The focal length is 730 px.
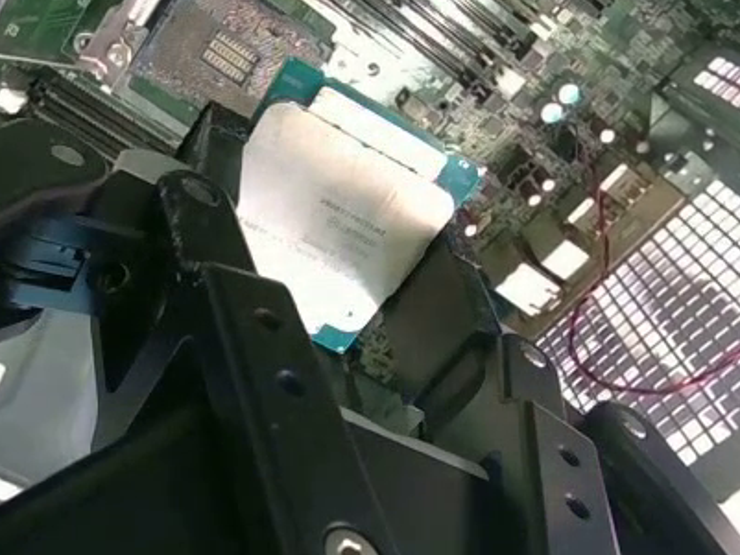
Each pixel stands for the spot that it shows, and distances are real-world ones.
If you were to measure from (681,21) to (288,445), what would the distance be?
271 millimetres

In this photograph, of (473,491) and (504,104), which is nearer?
(473,491)

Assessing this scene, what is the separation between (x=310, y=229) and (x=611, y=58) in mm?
192

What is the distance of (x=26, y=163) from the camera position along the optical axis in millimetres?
95

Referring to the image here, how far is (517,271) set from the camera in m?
0.303

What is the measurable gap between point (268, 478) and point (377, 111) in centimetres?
8.7

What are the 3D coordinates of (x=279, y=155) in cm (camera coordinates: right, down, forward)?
(-1.7, -2.3, 13.8)

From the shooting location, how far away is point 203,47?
265mm

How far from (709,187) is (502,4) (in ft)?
0.330

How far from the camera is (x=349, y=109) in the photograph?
13.6 cm

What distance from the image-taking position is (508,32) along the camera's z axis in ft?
0.902

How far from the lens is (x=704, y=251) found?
26.6cm

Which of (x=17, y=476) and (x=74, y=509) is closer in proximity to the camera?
(x=74, y=509)

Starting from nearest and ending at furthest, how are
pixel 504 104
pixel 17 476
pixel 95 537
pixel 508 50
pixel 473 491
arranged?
pixel 95 537 → pixel 473 491 → pixel 17 476 → pixel 508 50 → pixel 504 104

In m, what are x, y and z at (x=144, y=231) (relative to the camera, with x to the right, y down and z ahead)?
(-0.034, -0.007, 0.106)

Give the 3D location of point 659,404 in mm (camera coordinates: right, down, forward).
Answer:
(91, 40, 246)

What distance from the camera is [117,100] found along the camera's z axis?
0.896ft

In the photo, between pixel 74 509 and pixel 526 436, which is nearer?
pixel 74 509

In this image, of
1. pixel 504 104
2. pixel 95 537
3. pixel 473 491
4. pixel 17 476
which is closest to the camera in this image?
pixel 95 537

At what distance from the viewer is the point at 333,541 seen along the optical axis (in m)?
0.066

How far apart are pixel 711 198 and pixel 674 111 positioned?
0.047 m

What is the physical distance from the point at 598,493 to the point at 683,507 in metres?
0.018

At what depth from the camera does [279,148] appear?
137mm
